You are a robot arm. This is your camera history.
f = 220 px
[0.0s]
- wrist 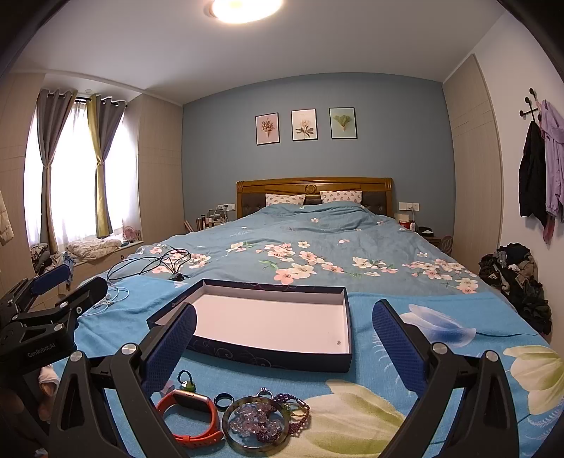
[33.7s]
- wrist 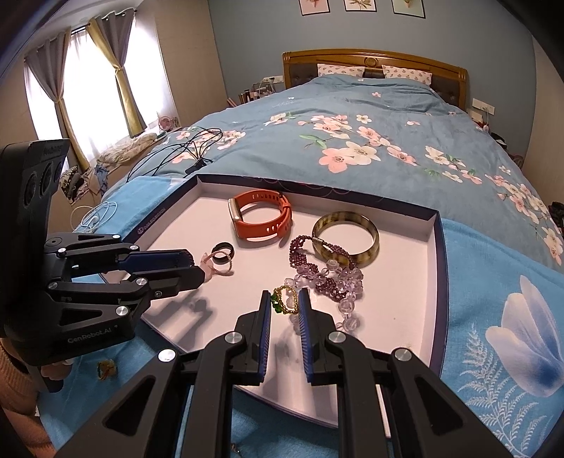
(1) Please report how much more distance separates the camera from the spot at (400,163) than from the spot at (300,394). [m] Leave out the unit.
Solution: 0.31
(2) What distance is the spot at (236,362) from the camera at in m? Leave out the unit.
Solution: 0.07
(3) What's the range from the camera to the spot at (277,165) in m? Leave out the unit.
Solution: 0.44
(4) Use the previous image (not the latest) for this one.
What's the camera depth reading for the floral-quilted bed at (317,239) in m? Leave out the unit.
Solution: 1.16
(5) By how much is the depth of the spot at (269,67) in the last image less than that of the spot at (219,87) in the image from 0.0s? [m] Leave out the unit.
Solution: 0.41
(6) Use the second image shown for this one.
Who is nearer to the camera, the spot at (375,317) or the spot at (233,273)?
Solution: spot at (375,317)
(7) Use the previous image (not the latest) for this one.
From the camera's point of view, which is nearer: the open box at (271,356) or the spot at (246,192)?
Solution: open box at (271,356)
